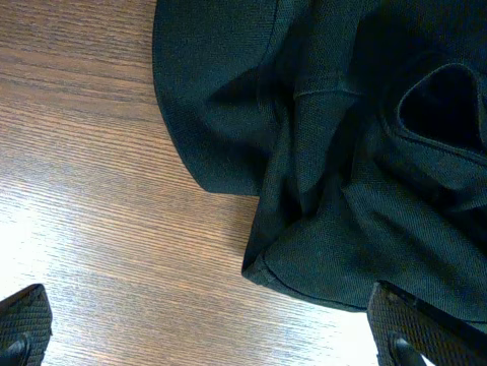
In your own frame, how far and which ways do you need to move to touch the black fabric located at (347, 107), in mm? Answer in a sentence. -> Move 63 mm right, 37 mm up and 81 mm forward.
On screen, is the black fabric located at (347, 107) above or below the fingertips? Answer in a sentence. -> In the picture, the black fabric located at (347, 107) is above the fingertips.
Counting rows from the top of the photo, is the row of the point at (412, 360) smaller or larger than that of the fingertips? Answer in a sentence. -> The row number is larger for the point at (412, 360).
